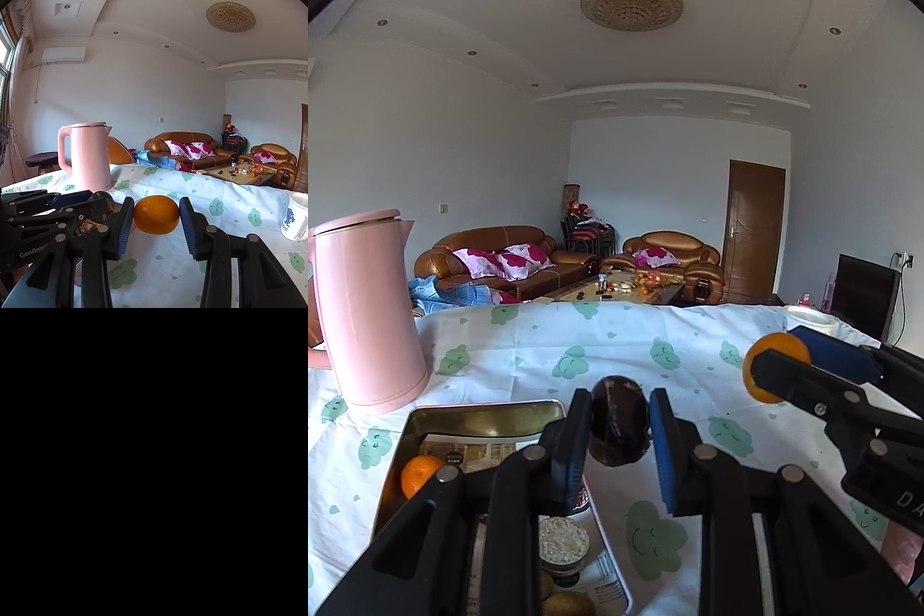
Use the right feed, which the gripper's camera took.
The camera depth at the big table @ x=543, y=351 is 0.41m.
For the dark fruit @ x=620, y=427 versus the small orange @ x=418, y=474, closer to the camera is the dark fruit.
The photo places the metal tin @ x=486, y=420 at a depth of 0.24m.
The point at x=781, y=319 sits 0.52m from the camera.
